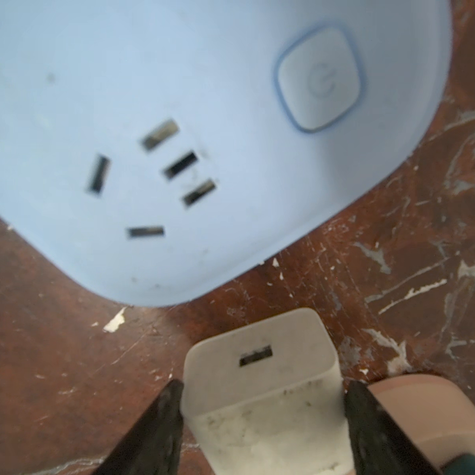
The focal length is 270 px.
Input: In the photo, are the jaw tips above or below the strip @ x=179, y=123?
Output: below
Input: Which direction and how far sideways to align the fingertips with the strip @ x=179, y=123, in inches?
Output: left 0.6 inches
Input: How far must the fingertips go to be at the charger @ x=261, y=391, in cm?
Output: about 1.2 centimetres
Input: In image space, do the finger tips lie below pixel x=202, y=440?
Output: no
